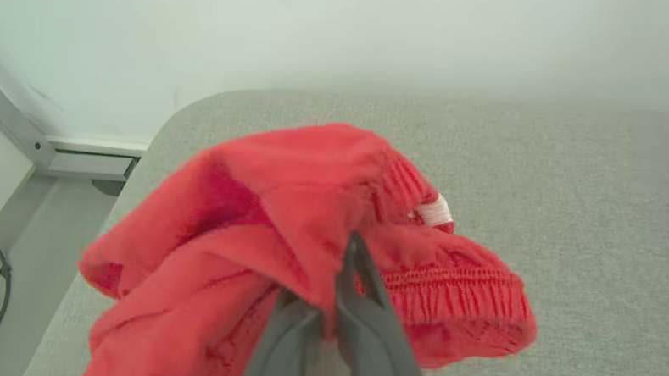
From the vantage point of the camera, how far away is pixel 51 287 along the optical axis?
0.702 metres

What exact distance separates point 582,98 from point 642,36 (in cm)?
9.0

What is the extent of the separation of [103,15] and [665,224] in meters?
0.642

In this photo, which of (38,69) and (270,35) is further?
(38,69)

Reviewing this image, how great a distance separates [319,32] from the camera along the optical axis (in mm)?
501

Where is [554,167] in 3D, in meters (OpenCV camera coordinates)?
(0.162, -0.015, 0.307)

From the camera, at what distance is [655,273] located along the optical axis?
0.246 m

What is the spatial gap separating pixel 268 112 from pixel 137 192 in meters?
0.138

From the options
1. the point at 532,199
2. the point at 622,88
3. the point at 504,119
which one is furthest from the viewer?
the point at 622,88

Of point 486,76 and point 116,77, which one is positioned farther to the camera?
point 116,77

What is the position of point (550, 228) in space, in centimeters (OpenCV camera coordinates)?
(14.1, 2.7, 27.2)

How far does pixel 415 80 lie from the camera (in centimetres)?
53.0

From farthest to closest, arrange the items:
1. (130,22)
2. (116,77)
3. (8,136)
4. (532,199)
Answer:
(8,136) → (116,77) → (130,22) → (532,199)

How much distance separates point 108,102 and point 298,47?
372mm

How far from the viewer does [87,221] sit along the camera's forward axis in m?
0.784

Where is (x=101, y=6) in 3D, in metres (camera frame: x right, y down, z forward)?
(-0.304, -0.237, 0.527)

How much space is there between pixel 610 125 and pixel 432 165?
157mm

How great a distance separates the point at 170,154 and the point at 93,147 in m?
0.513

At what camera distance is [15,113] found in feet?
2.239

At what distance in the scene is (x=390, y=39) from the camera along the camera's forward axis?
1.611ft

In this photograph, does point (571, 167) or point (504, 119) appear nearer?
point (571, 167)

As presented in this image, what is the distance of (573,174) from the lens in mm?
300

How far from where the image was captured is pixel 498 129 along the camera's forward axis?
0.343m
